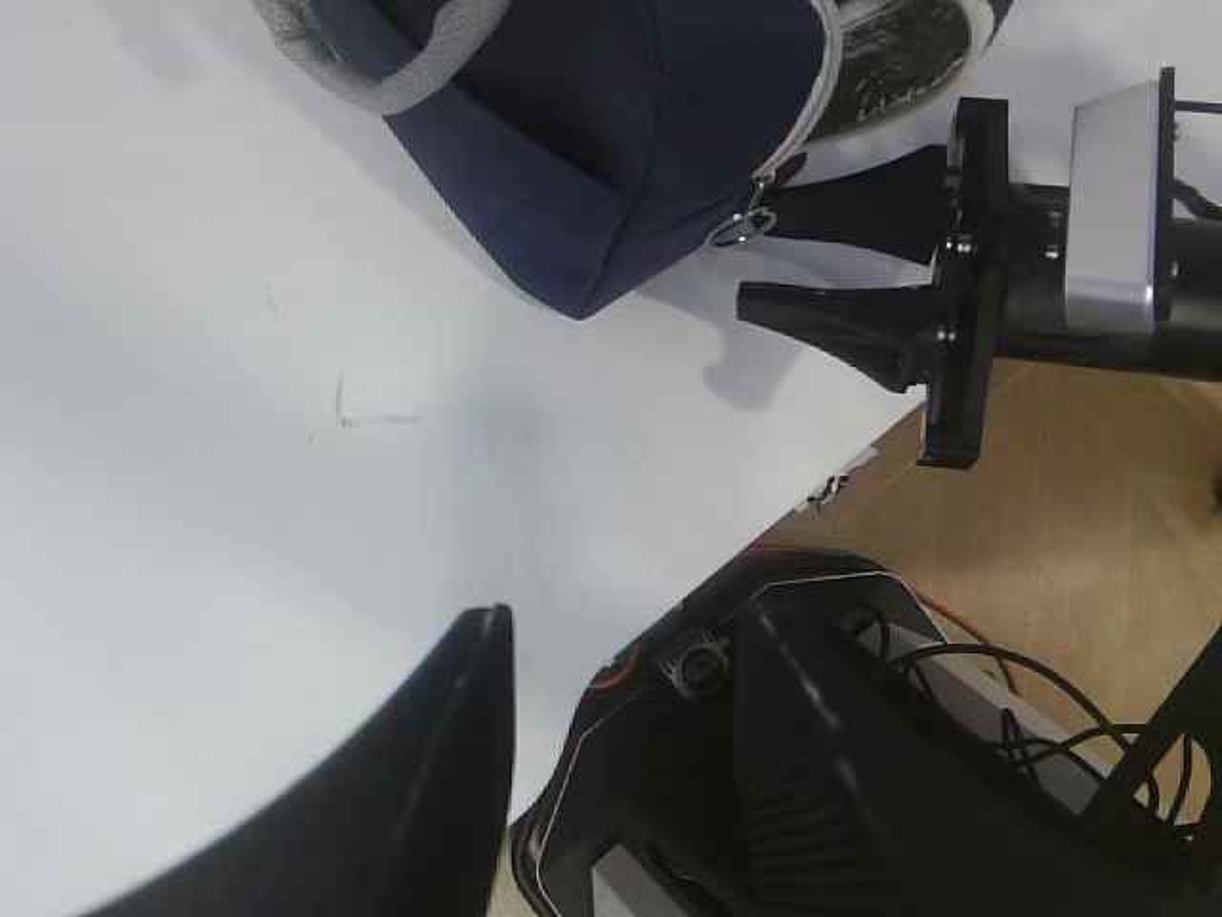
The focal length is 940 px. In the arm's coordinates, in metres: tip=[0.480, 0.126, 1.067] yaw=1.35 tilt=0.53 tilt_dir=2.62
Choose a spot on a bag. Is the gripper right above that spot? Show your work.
Bag: at (600, 138)
Where the gripper would land: (502, 593)
Gap right in the picture: about 0.015 m
Gap up in the picture: about 0.135 m
Picture right, in the arm's axes = (cos(yaw), sin(yaw)) = (cos(1.35), sin(1.35)) = (0.219, 0.976)
Picture up, in the arm's axes = (-sin(yaw), cos(yaw)) = (-0.976, 0.219)
Move = gap right * picture right + gap up * picture up = 0.015 * (0.219, 0.976) + 0.135 * (-0.976, 0.219) = (-0.128, 0.044) m
Goal = tip + move = (0.480, 0.126) + (-0.128, 0.044) = (0.352, 0.170) m
Length of the move = sqrt((-0.128)^2 + 0.044^2) = 0.135 m
Lined up (within 0.02 m)? 0.135 >= 0.02, so no
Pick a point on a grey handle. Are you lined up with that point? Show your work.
Grey handle: at (291, 33)
Where the gripper would land: (502, 593)
Gap right in the picture: about -0.080 m
Gap up in the picture: about 0.183 m
Picture right, in the arm's axes = (cos(yaw), sin(yaw)) = (cos(1.35), sin(1.35)) = (0.219, 0.976)
Picture up, in the arm's axes = (-sin(yaw), cos(yaw)) = (-0.976, 0.219)
Move = gap right * picture right + gap up * picture up = -0.080 * (0.219, 0.976) + 0.183 * (-0.976, 0.219) = (-0.196, -0.038) m
Goal = tip + move = (0.480, 0.126) + (-0.196, -0.038) = (0.284, 0.088) m
Length of the move = sqrt((-0.196)^2 + (-0.038)^2) = 0.200 m
Lined up (within 0.02 m)? 0.200 >= 0.02, so no
